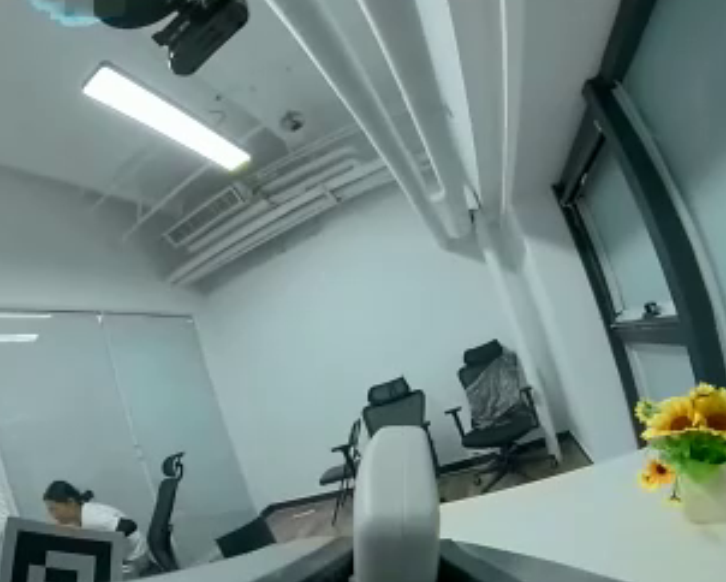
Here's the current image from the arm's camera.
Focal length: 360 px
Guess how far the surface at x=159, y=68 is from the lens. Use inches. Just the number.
86.8
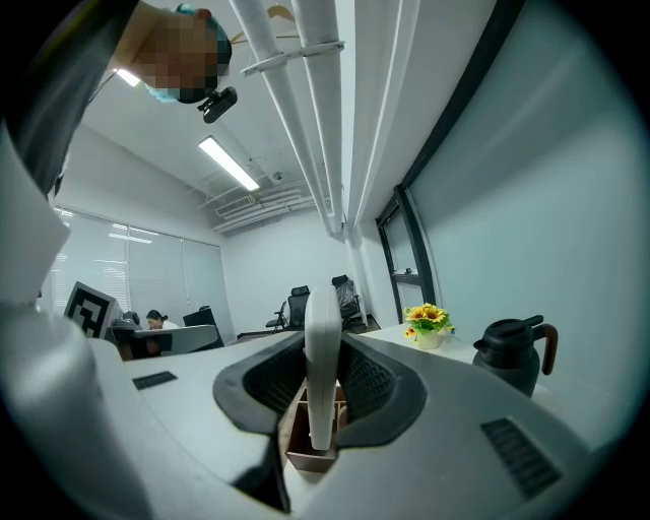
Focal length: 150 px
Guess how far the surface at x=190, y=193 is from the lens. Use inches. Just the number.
102.1
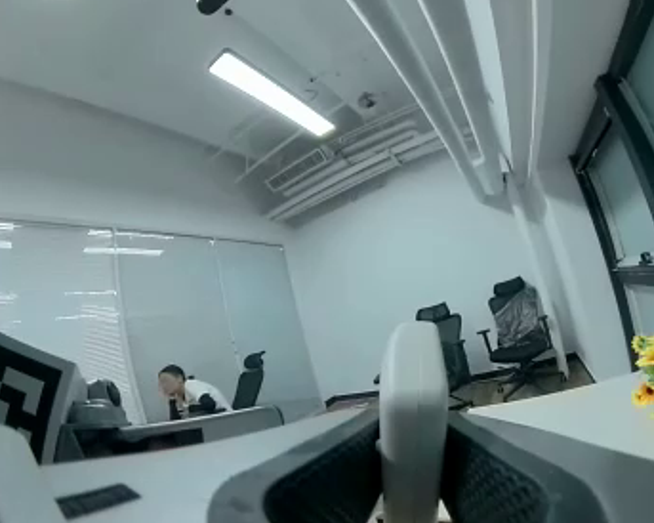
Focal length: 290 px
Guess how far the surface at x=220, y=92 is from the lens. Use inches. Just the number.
105.5
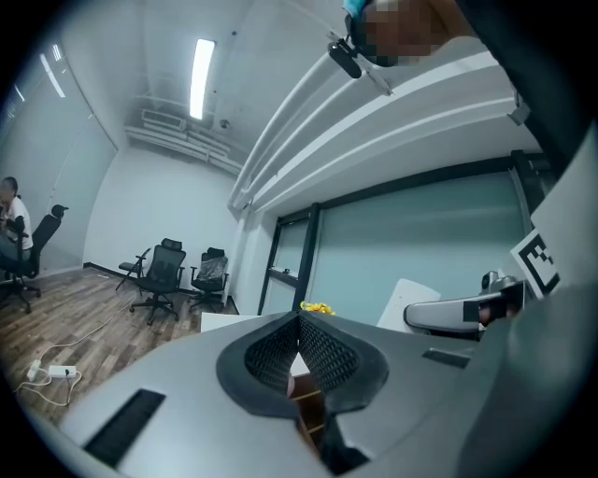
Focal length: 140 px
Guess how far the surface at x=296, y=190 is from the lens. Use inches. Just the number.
56.1
